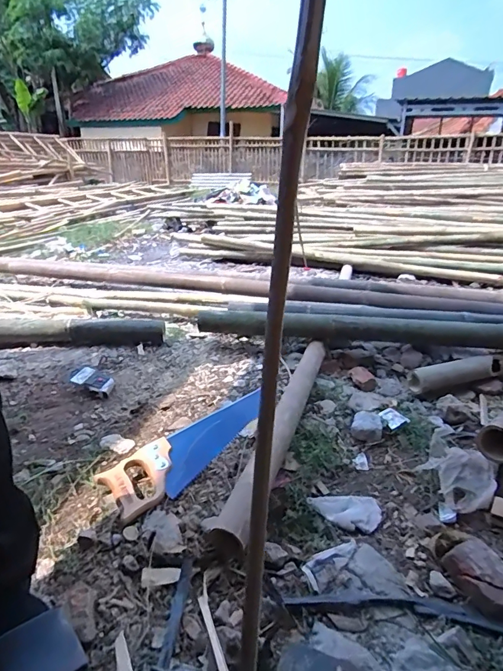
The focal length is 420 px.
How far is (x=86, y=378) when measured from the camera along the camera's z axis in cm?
117.0

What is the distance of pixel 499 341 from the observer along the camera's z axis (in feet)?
4.37

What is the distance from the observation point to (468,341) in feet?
4.57

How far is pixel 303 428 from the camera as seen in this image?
3.440 feet

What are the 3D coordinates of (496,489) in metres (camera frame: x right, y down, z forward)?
(0.495, 0.311, 0.853)

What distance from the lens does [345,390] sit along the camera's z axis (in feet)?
4.08

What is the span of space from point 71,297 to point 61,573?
1.28 meters

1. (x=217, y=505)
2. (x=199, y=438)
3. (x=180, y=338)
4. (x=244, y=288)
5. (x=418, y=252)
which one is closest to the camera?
(x=217, y=505)

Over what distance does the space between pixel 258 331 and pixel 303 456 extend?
0.55 meters

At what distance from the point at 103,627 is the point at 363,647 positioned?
37.2 cm

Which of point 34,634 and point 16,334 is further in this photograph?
point 16,334

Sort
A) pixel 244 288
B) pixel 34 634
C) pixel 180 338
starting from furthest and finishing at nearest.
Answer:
pixel 244 288 > pixel 180 338 > pixel 34 634

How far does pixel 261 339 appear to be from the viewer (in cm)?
151.2

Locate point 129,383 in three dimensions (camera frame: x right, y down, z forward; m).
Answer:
(-0.358, 0.140, 1.238)

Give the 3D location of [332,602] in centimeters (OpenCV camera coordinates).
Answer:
(12.2, 40.2, 63.6)

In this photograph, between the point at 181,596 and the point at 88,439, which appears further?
the point at 88,439

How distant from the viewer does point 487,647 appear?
597 millimetres

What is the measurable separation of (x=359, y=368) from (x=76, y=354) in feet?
3.00

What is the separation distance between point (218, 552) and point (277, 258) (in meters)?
0.64

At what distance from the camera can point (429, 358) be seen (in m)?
1.41

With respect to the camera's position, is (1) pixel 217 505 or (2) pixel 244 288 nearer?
(1) pixel 217 505

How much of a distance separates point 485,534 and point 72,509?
0.77m

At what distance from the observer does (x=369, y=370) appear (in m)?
1.34
